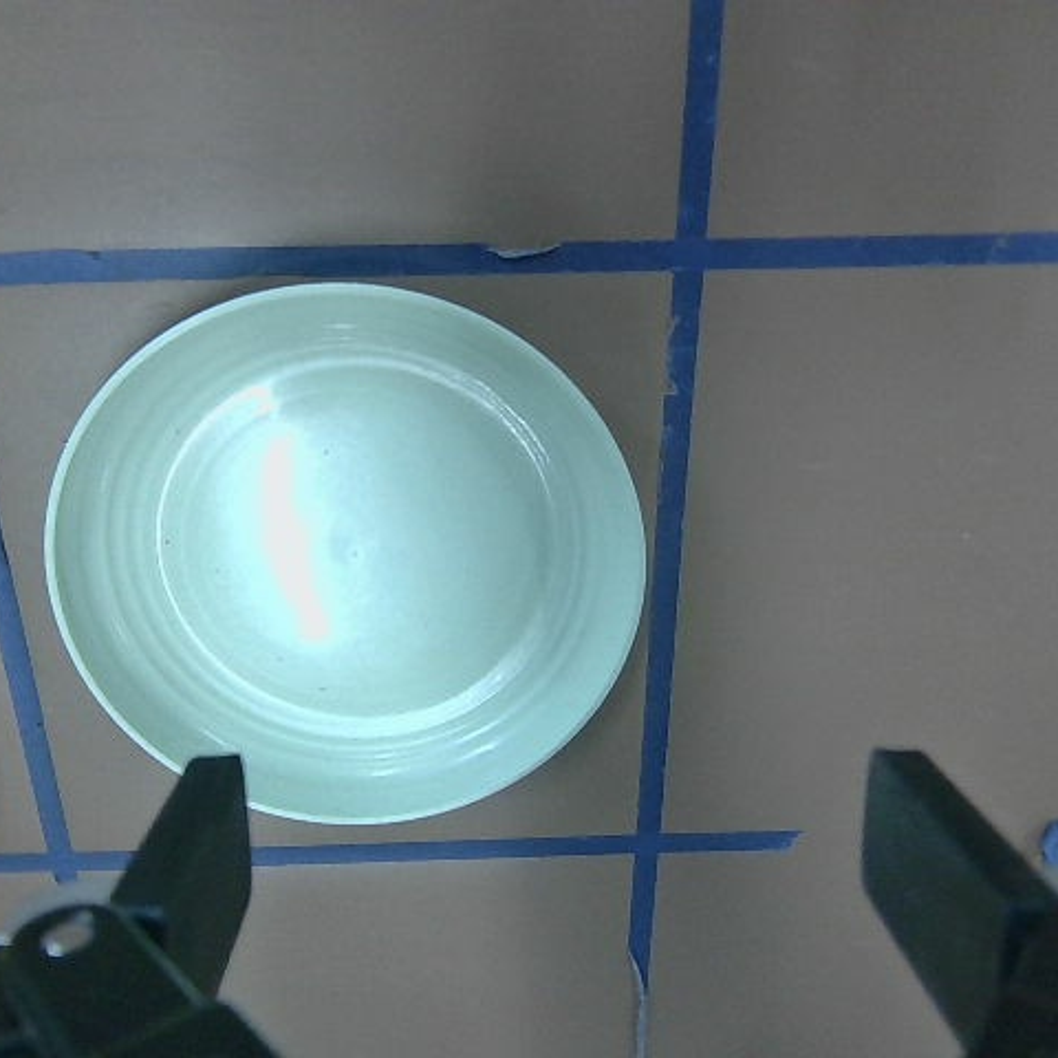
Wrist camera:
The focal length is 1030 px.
The real width of the plate at pixel (347,527) is roughly 20 cm.
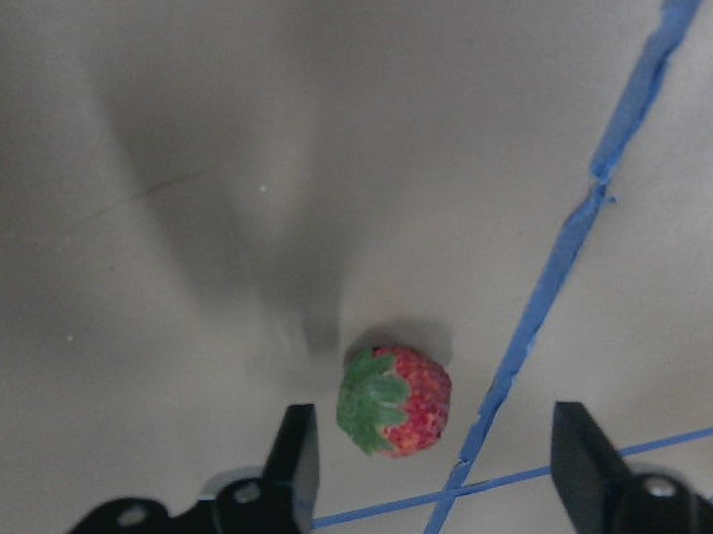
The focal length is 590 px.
The real width of the strawberry at pixel (393,402) is roughly 3 cm.
